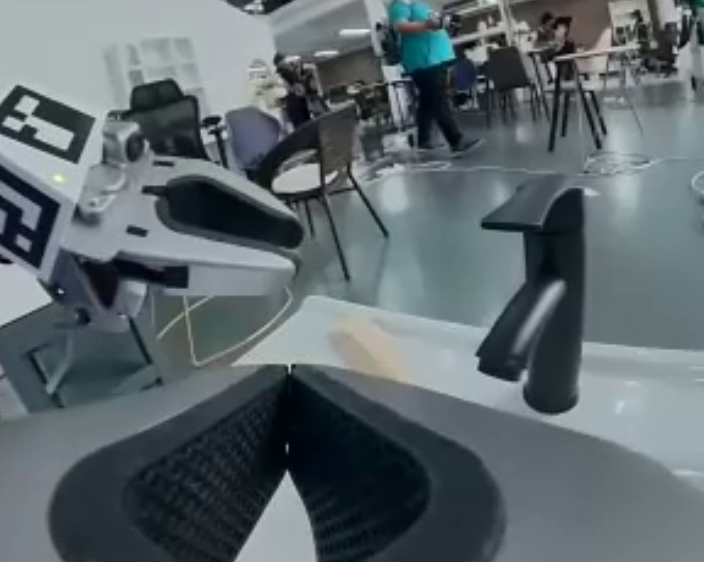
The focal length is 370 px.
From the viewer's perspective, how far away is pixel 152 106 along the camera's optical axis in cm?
198.1

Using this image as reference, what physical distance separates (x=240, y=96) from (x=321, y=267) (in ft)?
11.95

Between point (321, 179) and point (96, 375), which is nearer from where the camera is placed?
point (96, 375)

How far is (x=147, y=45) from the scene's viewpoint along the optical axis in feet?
10.06

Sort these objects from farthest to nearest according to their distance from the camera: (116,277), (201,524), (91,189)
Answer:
(116,277) → (91,189) → (201,524)

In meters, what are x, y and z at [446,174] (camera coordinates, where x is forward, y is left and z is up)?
(2.609, -0.698, 0.746)

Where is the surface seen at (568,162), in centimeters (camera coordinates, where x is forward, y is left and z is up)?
(221.9, -143.6, 70.0)

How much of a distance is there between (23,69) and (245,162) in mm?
2154

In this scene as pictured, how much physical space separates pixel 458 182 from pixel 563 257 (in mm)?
2348

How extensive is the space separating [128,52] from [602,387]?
4.34 m

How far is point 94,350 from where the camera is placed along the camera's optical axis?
3.566ft

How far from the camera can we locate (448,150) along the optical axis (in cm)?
319.0

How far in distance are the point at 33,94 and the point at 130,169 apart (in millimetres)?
73

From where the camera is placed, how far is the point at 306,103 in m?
4.09

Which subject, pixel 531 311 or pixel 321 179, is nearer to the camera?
pixel 531 311

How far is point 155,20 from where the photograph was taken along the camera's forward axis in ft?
10.13

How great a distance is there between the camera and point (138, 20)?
9.526 ft

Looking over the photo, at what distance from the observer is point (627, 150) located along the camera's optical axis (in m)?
2.11

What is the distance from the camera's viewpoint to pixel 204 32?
367.2 centimetres

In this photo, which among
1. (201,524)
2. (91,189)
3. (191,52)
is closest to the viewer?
(201,524)

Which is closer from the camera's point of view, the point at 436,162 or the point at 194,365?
the point at 194,365

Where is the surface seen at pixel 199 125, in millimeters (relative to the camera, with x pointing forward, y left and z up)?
(2177, 1018, 1016)

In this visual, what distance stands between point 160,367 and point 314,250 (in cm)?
104.2
